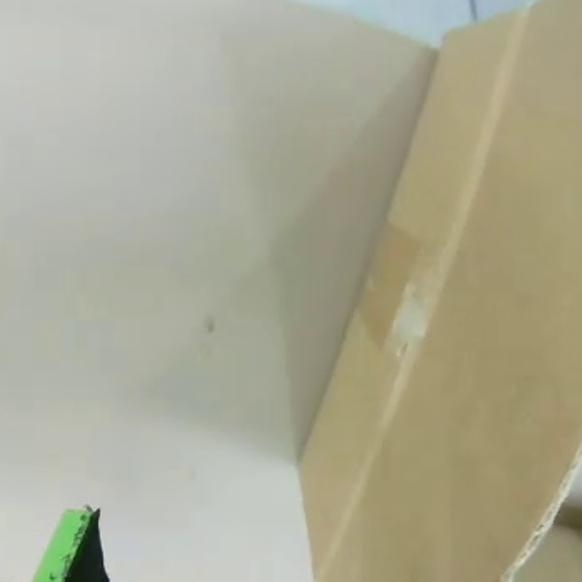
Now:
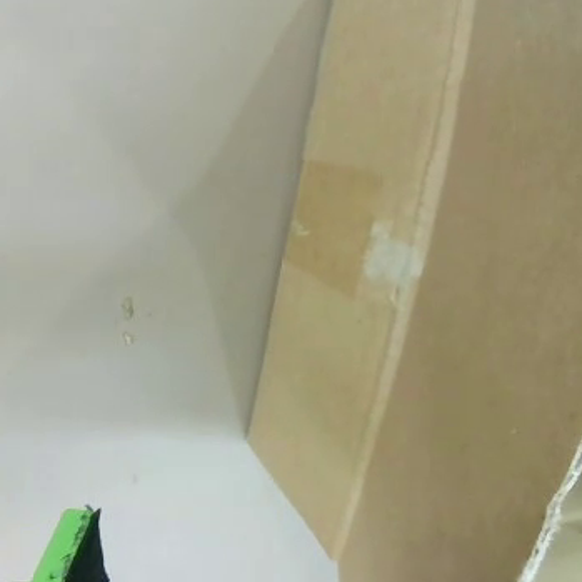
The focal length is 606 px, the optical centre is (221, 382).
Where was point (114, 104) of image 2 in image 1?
[221, 146]
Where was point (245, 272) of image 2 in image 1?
[320, 315]
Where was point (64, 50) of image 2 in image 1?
[184, 94]
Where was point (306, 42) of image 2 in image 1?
[405, 112]
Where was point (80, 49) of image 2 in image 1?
[198, 95]
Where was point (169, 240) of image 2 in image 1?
[254, 273]
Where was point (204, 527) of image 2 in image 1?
[245, 538]
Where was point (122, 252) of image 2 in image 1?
[211, 275]
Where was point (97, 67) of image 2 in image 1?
[211, 112]
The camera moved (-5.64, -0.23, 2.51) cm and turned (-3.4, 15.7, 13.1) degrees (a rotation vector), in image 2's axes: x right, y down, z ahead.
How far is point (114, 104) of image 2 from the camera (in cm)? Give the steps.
In image 1: (221, 146)
Lens distortion: too large to triangulate
Depth by eye ≈ 23.2 cm
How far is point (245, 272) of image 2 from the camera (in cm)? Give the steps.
In image 1: (320, 315)
Lens distortion: small
Corrected for the turn = (320, 315) rotated by (3.4, -15.7, -13.1) degrees = (132, 277)
Parallax in x = 132 - 245 = -113 px
Pixels from centre = 132 - 221 = -89 px
Depth = (focal length × move right - pixels from centre × move ahead) / parallax = (606 × (-5.64) - (-89) × 2.51) / (-113) = (-3417.84 - (-223.39)) / (-113) = -3194.45 / (-113) = 28.3 cm
